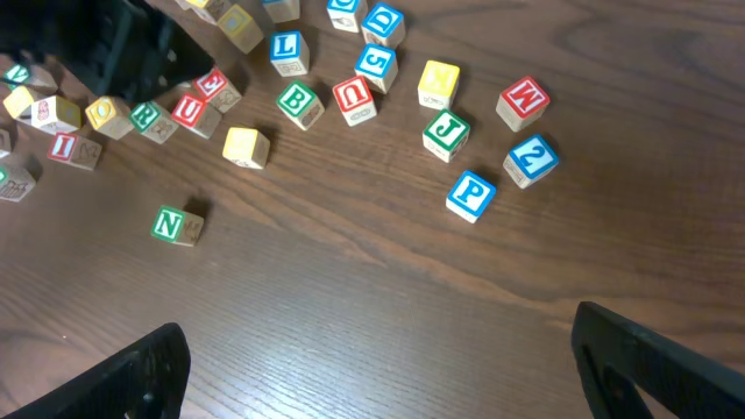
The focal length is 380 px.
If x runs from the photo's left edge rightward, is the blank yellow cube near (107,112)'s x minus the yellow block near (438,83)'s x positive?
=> no
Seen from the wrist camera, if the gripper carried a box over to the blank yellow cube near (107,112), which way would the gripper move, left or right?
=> left
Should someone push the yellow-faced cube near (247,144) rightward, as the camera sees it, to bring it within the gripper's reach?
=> yes
